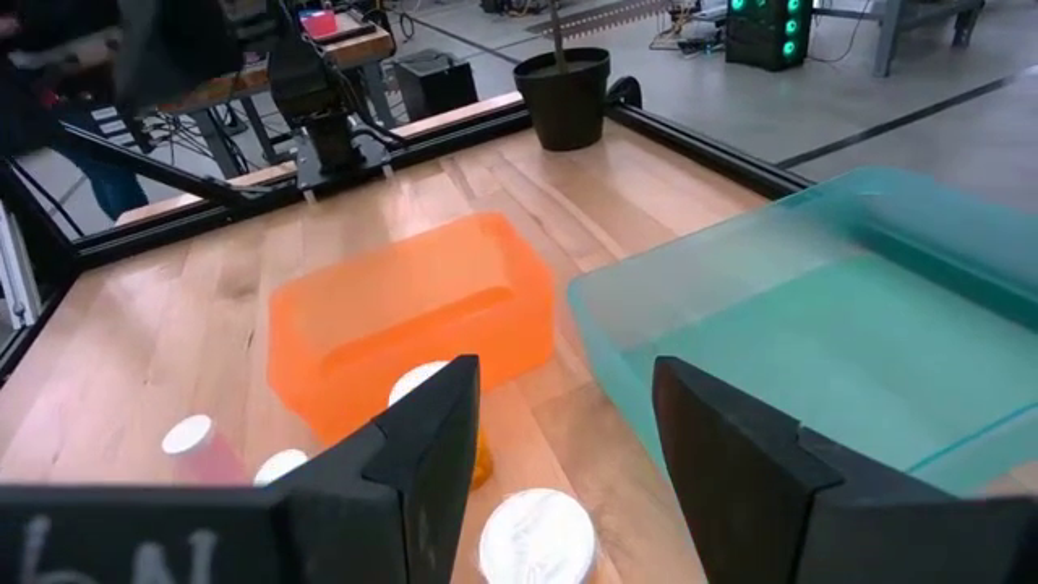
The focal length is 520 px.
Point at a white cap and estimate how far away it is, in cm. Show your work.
Position in the image: (539, 529)
Endpoints: (482, 536), (594, 536)
Apparent size = 594 - 482 = 112 px
Actual size ≈ 4.4 cm
Depth = focal length · actual size / apparent size = 520 · 4.4 / 112 = 20.4 cm
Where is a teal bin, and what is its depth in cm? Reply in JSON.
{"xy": [845, 300], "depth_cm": 35.5}
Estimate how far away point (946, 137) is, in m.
2.311
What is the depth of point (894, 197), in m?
0.360
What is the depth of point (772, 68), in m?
3.361
